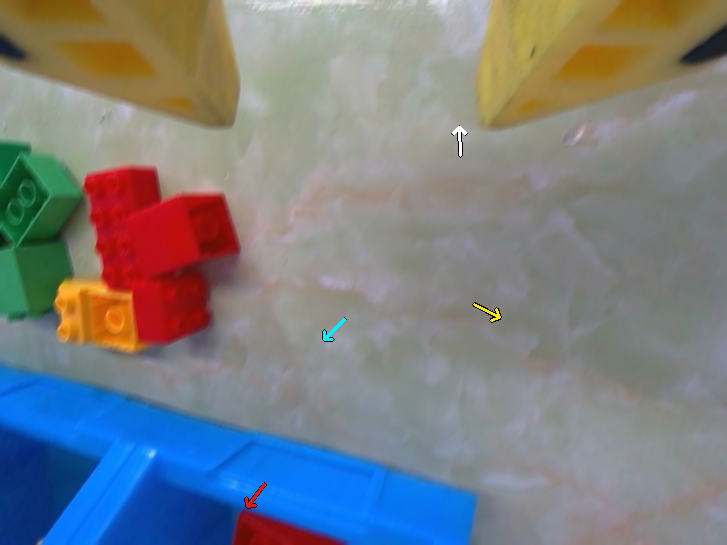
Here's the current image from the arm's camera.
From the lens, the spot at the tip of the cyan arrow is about 22.7 cm away.
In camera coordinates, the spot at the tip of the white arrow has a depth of 18.8 cm.
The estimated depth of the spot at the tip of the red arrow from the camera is 18.9 cm.
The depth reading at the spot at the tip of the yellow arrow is 19.5 cm.
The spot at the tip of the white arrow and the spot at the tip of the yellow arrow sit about 8.3 cm from each other.
